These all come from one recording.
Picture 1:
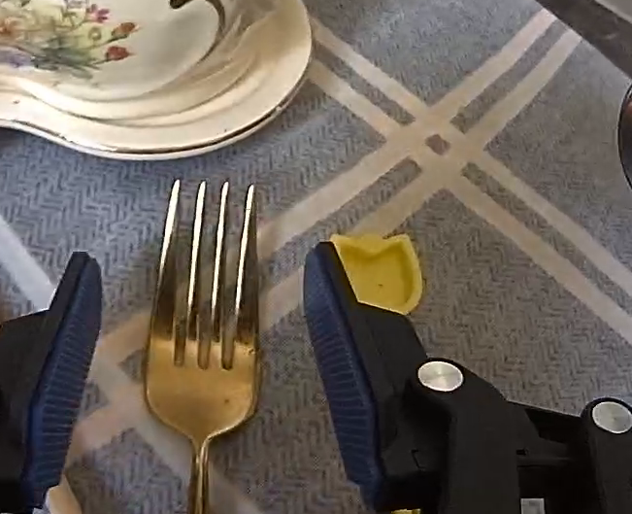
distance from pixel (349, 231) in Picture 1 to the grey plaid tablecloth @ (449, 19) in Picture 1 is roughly 0.11 meters
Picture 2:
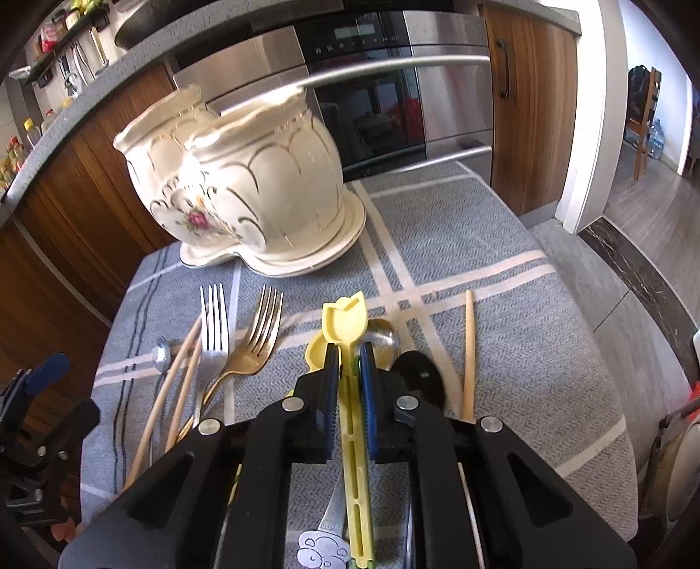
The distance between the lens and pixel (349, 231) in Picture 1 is 0.17 meters.
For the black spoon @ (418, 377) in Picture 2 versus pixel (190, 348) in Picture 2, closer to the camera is the black spoon @ (418, 377) in Picture 2.
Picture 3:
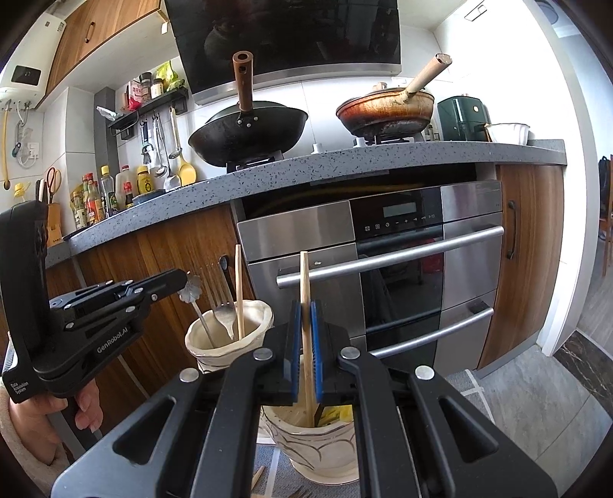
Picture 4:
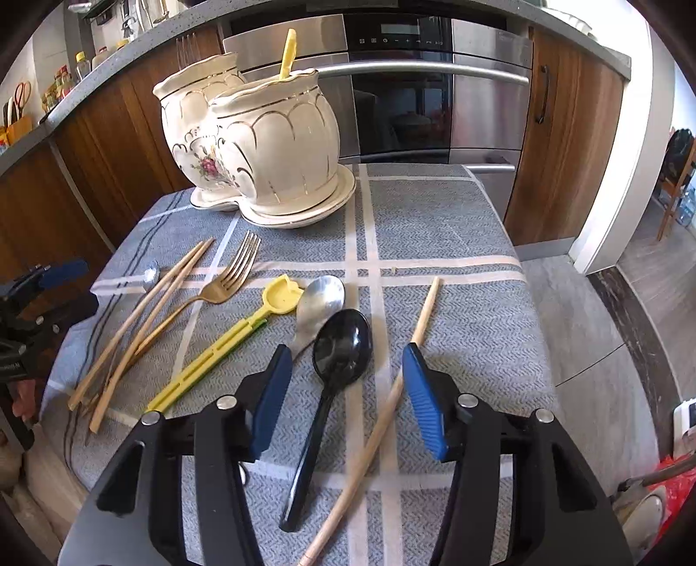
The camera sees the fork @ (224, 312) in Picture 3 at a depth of 0.22 meters.
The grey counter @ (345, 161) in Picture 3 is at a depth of 0.35 meters.
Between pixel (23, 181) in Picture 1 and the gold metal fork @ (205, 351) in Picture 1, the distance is 0.07 meters.
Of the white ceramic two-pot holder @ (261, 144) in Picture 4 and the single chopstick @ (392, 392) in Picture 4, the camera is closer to the single chopstick.
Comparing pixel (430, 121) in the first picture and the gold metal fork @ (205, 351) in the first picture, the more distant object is pixel (430, 121) in the first picture.
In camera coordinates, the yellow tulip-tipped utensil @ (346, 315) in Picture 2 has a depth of 0.13 meters.
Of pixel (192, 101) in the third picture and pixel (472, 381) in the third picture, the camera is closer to pixel (472, 381) in the third picture.
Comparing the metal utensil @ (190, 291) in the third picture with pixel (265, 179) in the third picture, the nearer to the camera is the metal utensil @ (190, 291) in the third picture.
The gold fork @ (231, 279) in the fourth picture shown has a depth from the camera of 0.19 meters.
